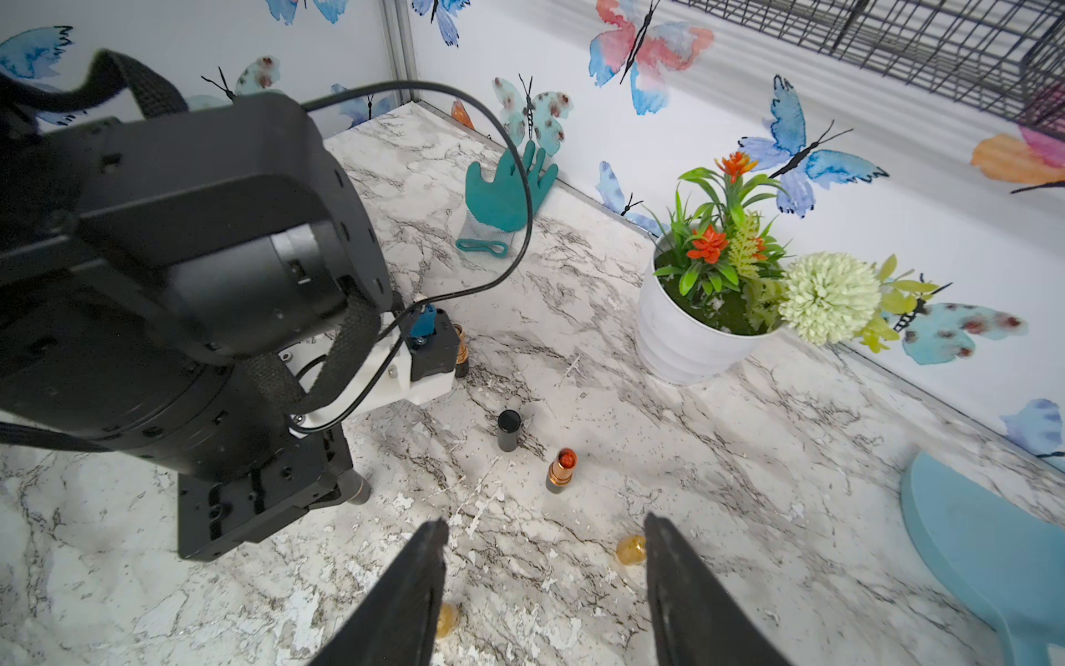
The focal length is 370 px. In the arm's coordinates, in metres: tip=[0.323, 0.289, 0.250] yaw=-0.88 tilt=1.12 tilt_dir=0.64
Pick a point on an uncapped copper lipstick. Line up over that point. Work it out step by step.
Uncapped copper lipstick: at (562, 469)
Going straight down, the gripper lands at: (504, 605)
Offset right in the picture ~ 0.037 m
Offset up in the picture ~ 0.076 m
Picture right, in the arm's axes = (cos(yaw), sin(yaw)) = (cos(-0.88), sin(-0.88)) = (0.637, -0.771)
Picture up, in the arm's axes = (-sin(yaw), cos(yaw)) = (0.771, 0.637)
Move = offset right * picture right + offset up * picture up = 0.037 * (0.637, -0.771) + 0.076 * (0.771, 0.637) = (0.082, 0.020) m
Target = tip + move = (0.323, 0.289) + (0.082, 0.020) = (0.405, 0.309) m
Distance to move = sqrt(0.082**2 + 0.020**2) = 0.084 m
Lined up already (within 0.02 m)? 0.084 >= 0.02, so no
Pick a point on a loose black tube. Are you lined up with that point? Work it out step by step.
Loose black tube: at (508, 429)
Going straight down, the gripper lands at: (504, 605)
Offset right in the picture ~ -0.005 m
Offset up in the picture ~ 0.110 m
Picture right, in the arm's axes = (cos(yaw), sin(yaw)) = (cos(-0.88), sin(-0.88)) = (0.637, -0.771)
Picture up, in the arm's axes = (-sin(yaw), cos(yaw)) = (0.771, 0.637)
Move = offset right * picture right + offset up * picture up = -0.005 * (0.637, -0.771) + 0.110 * (0.771, 0.637) = (0.082, 0.074) m
Target = tip + move = (0.323, 0.289) + (0.082, 0.074) = (0.405, 0.363) m
Distance to move = sqrt(0.082**2 + 0.074**2) = 0.110 m
Lined up (within 0.02 m)? 0.110 >= 0.02, so no
